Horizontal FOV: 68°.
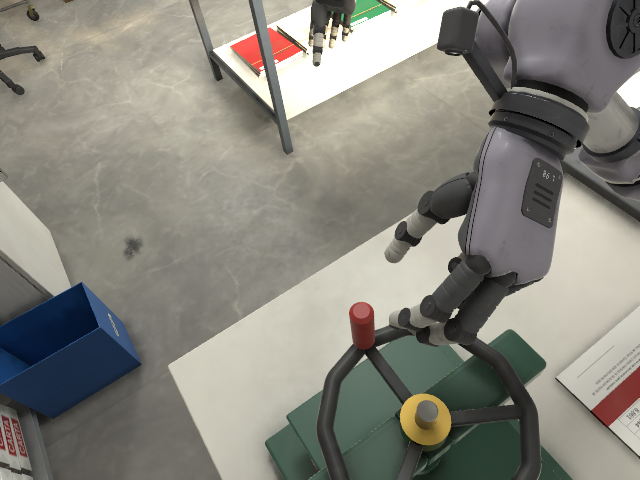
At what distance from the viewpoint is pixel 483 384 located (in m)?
0.450

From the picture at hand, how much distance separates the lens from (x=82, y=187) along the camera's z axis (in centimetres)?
221.0

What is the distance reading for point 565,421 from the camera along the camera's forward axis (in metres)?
0.607

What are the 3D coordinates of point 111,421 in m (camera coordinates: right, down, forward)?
(-0.682, 0.594, 1.538)

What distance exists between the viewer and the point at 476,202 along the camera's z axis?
30.9 centimetres

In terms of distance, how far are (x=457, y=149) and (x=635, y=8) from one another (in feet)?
6.135

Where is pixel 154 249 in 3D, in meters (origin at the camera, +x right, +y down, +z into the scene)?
(-0.684, 0.039, 1.943)

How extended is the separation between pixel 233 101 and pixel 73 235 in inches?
40.66

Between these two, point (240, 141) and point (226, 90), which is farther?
point (226, 90)

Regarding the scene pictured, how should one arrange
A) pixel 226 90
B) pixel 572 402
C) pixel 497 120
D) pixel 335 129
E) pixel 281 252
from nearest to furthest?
pixel 497 120, pixel 572 402, pixel 281 252, pixel 335 129, pixel 226 90

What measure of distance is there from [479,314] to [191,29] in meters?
3.111

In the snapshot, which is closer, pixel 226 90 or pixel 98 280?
pixel 98 280

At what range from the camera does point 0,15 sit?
132.15 inches

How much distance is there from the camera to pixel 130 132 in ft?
7.917

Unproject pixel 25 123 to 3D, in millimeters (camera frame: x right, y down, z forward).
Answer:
(-1602, -634, 2558)

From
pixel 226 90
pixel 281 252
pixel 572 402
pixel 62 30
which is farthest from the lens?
pixel 62 30

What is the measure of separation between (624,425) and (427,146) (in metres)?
1.667

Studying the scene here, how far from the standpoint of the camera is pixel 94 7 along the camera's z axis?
3.271 metres

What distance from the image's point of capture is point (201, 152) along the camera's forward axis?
2.263 m

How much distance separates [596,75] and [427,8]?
2.423 m

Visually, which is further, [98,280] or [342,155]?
[342,155]

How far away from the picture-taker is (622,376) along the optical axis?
0.627 m

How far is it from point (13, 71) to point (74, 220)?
1.471m
